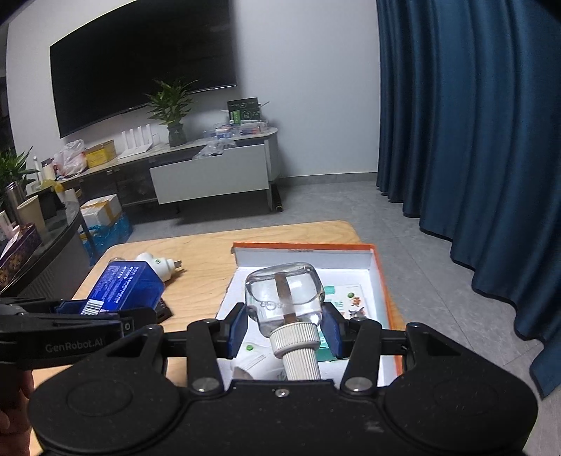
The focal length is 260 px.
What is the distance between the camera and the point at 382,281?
318 mm

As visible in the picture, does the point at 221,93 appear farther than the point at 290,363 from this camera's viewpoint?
Yes

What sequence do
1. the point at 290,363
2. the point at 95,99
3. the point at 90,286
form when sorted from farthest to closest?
the point at 95,99
the point at 90,286
the point at 290,363

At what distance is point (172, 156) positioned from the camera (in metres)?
1.22

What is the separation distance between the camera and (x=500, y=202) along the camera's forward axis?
65.5 cm

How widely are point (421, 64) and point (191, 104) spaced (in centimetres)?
128.8

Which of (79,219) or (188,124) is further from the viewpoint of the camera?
(188,124)

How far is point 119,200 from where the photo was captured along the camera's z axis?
51.72 inches

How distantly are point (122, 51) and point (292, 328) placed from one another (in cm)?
182.7

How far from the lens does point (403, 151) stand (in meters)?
1.28

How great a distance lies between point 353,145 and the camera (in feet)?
5.34

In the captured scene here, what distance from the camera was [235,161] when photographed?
119.4 centimetres

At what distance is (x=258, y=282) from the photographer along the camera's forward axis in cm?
12.9

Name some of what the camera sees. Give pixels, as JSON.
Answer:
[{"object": "clear bottle", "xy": [284, 295]}]

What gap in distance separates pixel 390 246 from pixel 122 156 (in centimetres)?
161.5

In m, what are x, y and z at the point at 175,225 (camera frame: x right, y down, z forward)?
(-0.615, -0.127, 1.419)

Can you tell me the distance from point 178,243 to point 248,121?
1.14 meters

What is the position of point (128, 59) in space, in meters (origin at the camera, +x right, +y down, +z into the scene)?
(-0.938, -1.137, 1.071)
